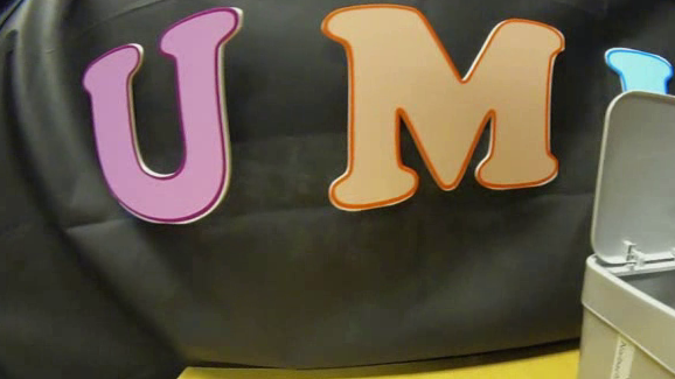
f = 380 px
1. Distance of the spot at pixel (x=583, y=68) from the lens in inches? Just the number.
18.0
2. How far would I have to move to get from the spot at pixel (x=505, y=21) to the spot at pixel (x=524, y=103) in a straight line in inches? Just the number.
5.6
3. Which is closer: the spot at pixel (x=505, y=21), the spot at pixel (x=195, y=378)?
spot at pixel (x=505, y=21)
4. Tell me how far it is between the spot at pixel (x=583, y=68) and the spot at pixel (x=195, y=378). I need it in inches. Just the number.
33.7
